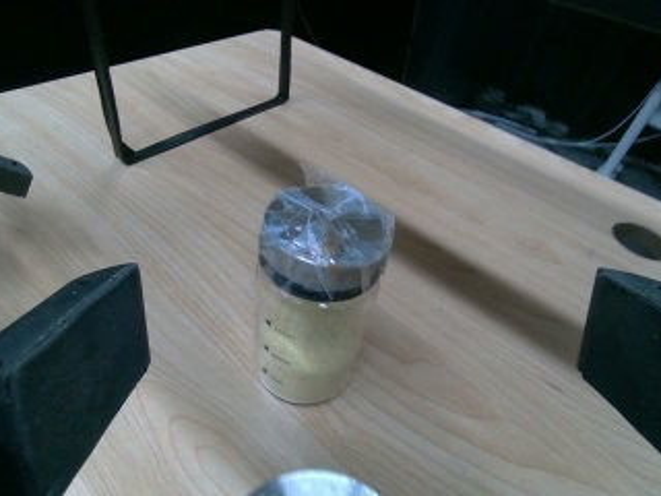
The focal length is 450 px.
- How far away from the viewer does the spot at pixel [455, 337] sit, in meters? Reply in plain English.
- In this image, the depth of the spot at pixel [455, 337] is roughly 0.291m.
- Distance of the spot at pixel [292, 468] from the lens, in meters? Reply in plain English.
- In camera coordinates, the spot at pixel [292, 468] has a depth of 0.220m.
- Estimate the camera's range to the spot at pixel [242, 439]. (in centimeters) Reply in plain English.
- The spot at pixel [242, 439] lies at roughly 22.7cm from the camera.
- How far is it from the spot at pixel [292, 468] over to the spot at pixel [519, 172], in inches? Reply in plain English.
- A straight line from the spot at pixel [292, 468] to the spot at pixel [519, 172] would be 14.2in long.
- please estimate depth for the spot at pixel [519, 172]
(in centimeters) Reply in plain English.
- Seen from the camera, the spot at pixel [519, 172] lies at a depth of 45.2cm.
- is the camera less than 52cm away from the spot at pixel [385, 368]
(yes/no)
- yes
